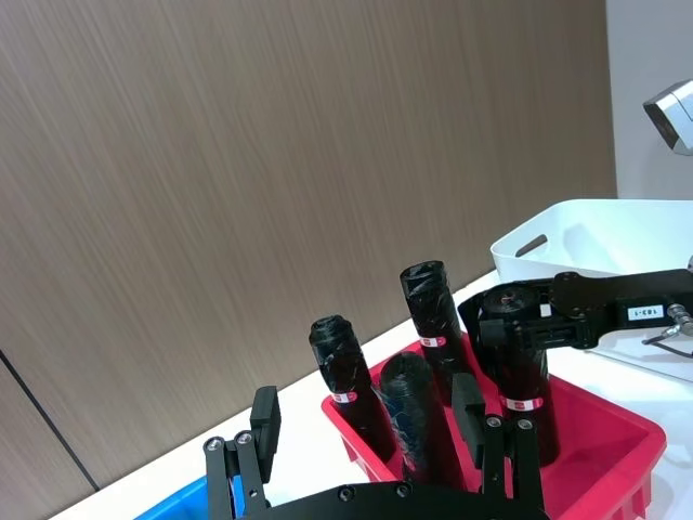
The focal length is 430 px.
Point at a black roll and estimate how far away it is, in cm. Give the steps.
Position in the image: (412, 416)
Endpoints: (393, 430), (445, 415)
Size in the image = sqrt((445 - 393)**2 + (430 - 415)**2) = 54 px
Actual size ~ 3.9 cm
Distance = focal length * actual size / size in the image = 430 * 3.9 / 54 = 31.1 cm
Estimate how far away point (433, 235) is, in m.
0.679
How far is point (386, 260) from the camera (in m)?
0.648
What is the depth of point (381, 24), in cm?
57.2
